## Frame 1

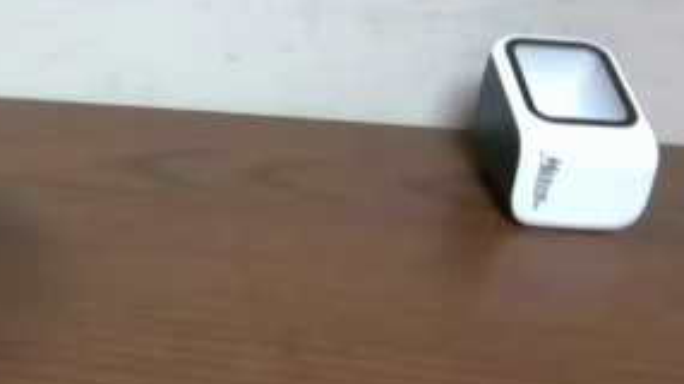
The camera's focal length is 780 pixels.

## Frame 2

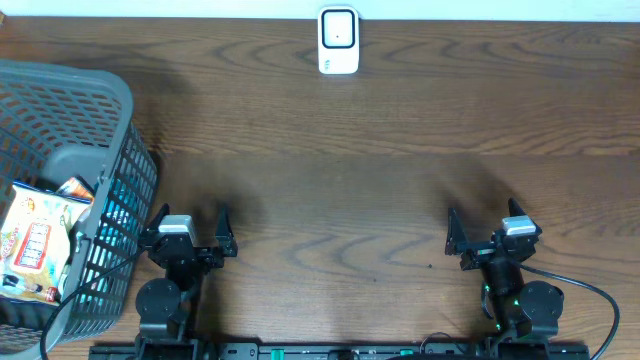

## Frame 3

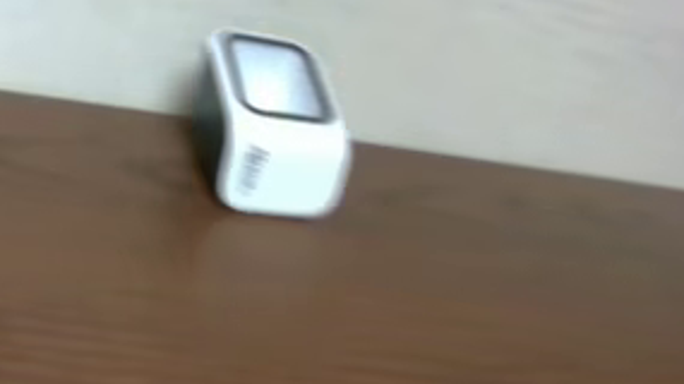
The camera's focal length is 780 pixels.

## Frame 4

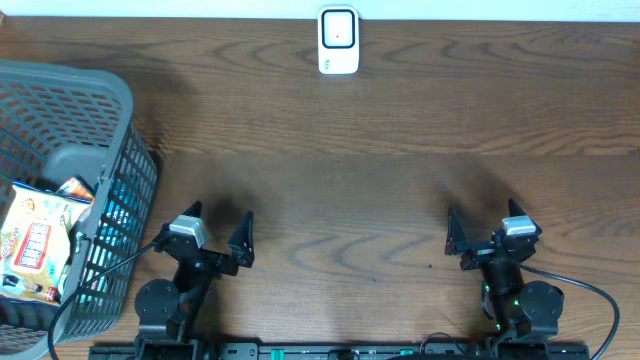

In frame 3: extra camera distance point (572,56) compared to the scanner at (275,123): 11 inches.
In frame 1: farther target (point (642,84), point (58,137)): Point (642,84).
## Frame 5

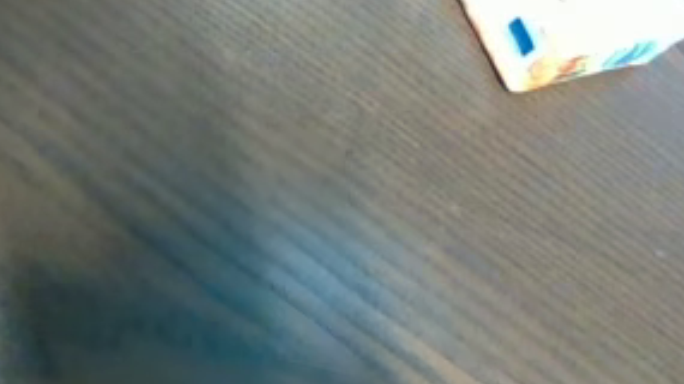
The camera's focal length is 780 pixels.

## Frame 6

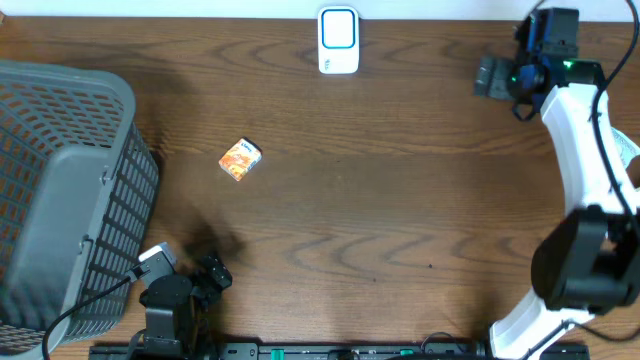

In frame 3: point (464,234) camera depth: 24 inches.
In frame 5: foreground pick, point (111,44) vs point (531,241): Point (111,44).
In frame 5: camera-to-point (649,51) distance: 11 inches.
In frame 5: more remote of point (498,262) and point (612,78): Point (612,78).
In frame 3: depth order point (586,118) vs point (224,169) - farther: Point (586,118).
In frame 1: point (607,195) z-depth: 20 inches.
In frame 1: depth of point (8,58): 21 inches.
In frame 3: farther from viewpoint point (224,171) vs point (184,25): Point (184,25).
